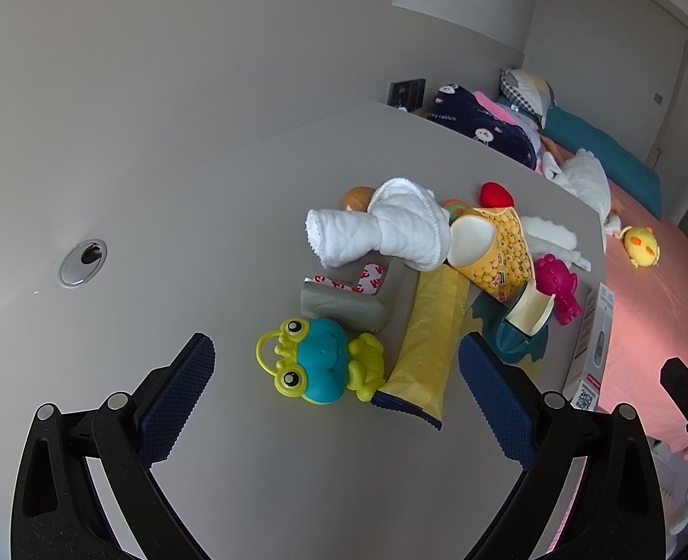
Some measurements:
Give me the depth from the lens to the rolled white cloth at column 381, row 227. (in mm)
206 mm
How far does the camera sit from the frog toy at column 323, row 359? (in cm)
16.8 cm
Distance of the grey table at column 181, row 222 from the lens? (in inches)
10.4 in
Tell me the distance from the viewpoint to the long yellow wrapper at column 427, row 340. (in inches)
7.5 in
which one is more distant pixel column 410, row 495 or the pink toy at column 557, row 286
the pink toy at column 557, row 286
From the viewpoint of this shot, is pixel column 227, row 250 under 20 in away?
yes
